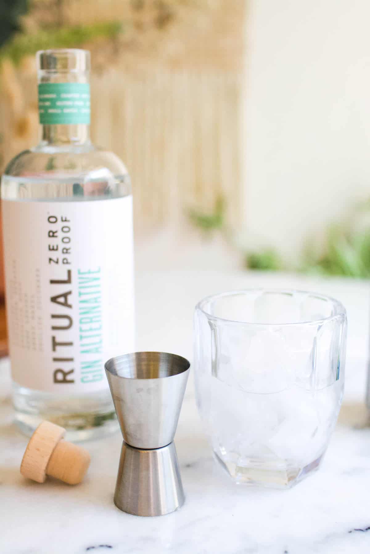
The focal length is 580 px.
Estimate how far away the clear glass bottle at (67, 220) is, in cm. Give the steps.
Endpoints: (59, 48), (77, 439)
Physical size ~ 33.7 cm
Apparent size = sqrt((77 - 59)**2 + (439 - 48)**2) = 391 px
Distance = focal length * physical size / apparent size = 580 * 33.7 / 391 = 50.0 cm
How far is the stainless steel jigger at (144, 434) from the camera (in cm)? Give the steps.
Endpoints: (147, 351), (147, 516)
Physical size ~ 11.1 cm
Apparent size = 516 - 351 = 165 px
Distance = focal length * physical size / apparent size = 580 * 11.1 / 165 = 39.0 cm
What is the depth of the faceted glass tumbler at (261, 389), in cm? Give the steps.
Endpoints: (270, 290), (270, 486)
Physical size ~ 14.0 cm
Apparent size = 486 - 290 = 196 px
Distance = focal length * physical size / apparent size = 580 * 14.0 / 196 = 41.4 cm
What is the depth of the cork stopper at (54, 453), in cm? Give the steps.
Endpoints: (26, 446), (87, 469)
Physical size ~ 4.9 cm
Apparent size = sqrt((87 - 26)**2 + (469 - 446)**2) = 65 px
Distance = focal length * physical size / apparent size = 580 * 4.9 / 65 = 43.7 cm
